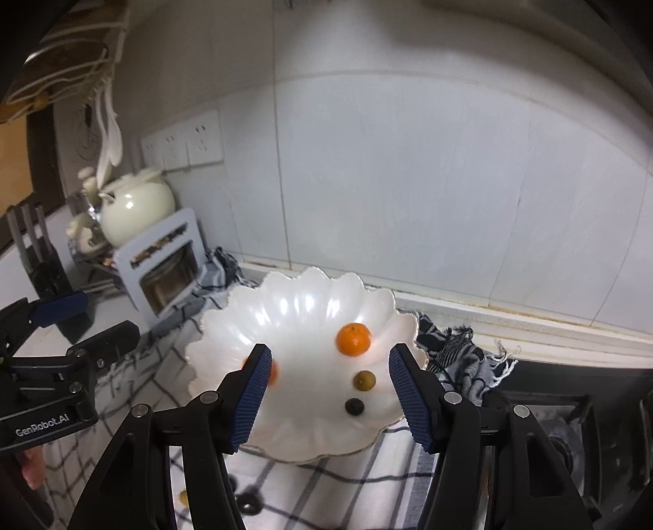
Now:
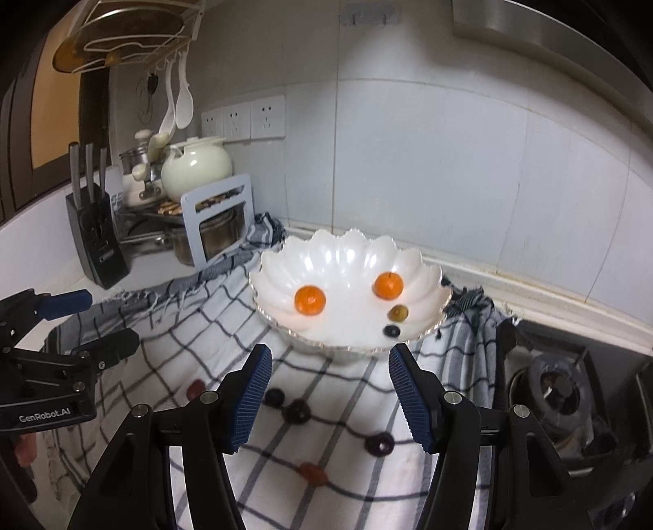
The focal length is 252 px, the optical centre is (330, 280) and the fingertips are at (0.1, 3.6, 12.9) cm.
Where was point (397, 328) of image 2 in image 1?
[360, 403]
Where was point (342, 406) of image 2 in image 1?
[295, 498]
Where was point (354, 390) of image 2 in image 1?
[308, 481]
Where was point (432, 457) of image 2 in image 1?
out of view
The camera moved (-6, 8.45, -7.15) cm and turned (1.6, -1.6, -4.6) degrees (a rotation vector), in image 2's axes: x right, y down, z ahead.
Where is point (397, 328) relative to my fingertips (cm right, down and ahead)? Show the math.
Same point in image 1: (360, 403)
Lens distortion: too large to triangulate
Estimated depth ≈ 32.5 cm
Right of the camera ≈ 9.0 cm
Down from the camera ≈ 6.5 cm
From the fingertips = (right, down, depth) − fingertips = (9.0, 6.5, 32.5) − (0.1, 3.6, 12.9) = (8.9, 2.9, 19.6) cm
Between the fingers? no
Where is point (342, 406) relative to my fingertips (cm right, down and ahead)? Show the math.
Same point in image 1: (295, 498)
Lens distortion: too large to triangulate
Estimated depth ≈ 24.9 cm
Right of the camera ≈ 1.3 cm
Down from the camera ≈ 13.7 cm
From the fingertips = (right, down, depth) − fingertips = (1.3, 13.7, 24.9) − (0.1, 3.6, 12.9) = (1.2, 10.1, 12.0) cm
Between the fingers? no
